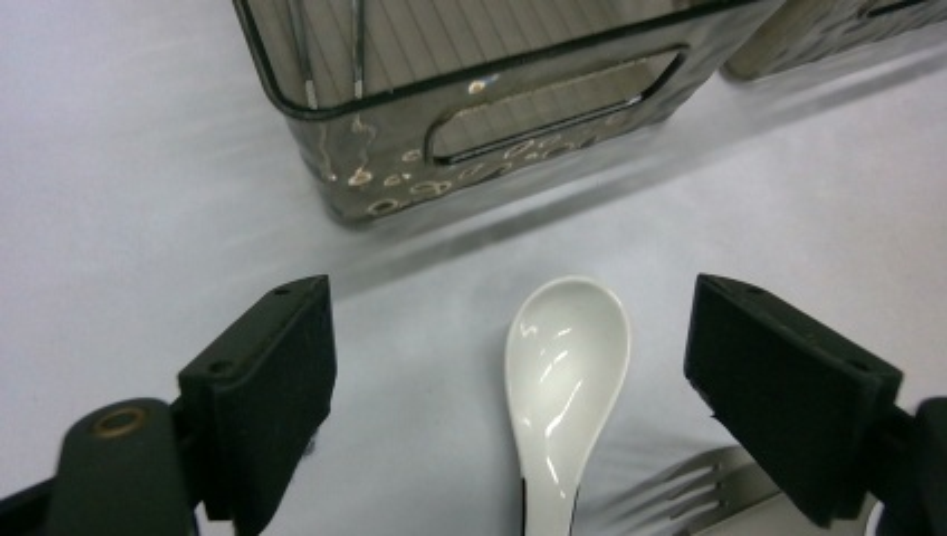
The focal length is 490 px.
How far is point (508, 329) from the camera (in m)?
0.174
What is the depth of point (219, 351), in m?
0.069
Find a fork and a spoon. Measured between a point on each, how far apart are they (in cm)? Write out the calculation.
Fork: pixel (691, 492), depth ~ 16.8 cm
Spoon: pixel (566, 387), depth ~ 16.9 cm
Offset across the image ~ 5.7 cm
Depth offset = 16.9 - 16.8 = 0.1 cm
Straight-line distance = sqrt(offset across the image**2 + depth offset**2) = sqrt(5.7**2 + 0.1**2) = 5.7 cm
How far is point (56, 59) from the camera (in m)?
0.179
